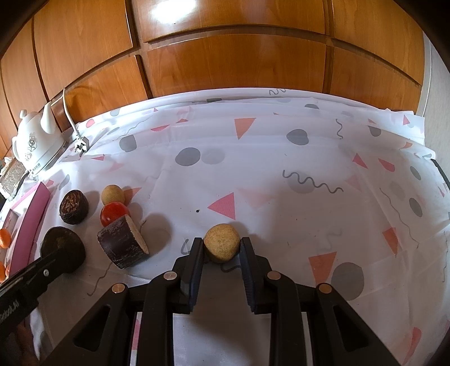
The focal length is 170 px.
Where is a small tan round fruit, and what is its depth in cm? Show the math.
Location: (222, 239)
Opposite edges: (214, 226), (230, 259)
Size in the image = sqrt((230 - 214)^2 + (259 - 226)^2) = 37 px
Physical size: about 2.5 cm
Distance = focal length * physical size / size in the image = 170 * 2.5 / 37 = 11.5 cm
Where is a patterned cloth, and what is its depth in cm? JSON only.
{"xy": [335, 188], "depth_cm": 14.8}
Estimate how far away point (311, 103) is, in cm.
26.4
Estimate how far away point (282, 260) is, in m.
0.11
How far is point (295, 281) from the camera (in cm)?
10.0
